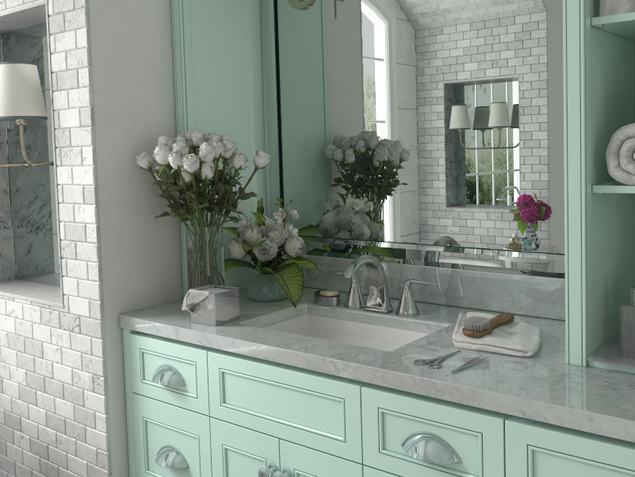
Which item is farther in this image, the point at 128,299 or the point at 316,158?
the point at 316,158

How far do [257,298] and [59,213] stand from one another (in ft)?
2.56

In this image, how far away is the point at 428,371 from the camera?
178cm

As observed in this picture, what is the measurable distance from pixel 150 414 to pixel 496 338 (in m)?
1.24

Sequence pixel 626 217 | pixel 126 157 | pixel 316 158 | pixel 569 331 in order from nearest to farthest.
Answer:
1. pixel 569 331
2. pixel 626 217
3. pixel 126 157
4. pixel 316 158

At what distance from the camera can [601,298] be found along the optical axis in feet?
6.03

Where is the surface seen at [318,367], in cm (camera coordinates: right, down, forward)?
(0, 35, 195)

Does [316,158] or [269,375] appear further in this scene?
[316,158]

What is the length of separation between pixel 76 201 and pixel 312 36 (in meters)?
1.10

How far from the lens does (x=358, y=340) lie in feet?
8.11

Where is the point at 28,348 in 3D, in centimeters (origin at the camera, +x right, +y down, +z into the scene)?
(-113, 43, 282)

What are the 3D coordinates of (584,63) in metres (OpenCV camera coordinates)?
(0.65, -0.43, 1.68)

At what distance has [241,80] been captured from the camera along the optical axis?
9.30 feet

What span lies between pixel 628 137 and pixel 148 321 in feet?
5.28

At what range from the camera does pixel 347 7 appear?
2.62m

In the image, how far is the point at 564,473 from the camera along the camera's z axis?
5.07ft

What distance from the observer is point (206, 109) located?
2704 mm

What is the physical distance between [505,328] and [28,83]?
1.86 m

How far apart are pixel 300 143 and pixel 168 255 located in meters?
0.69

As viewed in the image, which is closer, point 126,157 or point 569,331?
point 569,331

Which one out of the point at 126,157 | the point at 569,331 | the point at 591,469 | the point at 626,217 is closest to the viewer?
the point at 591,469

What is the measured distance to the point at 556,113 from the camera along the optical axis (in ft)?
7.10

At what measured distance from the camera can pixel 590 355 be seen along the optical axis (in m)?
1.77
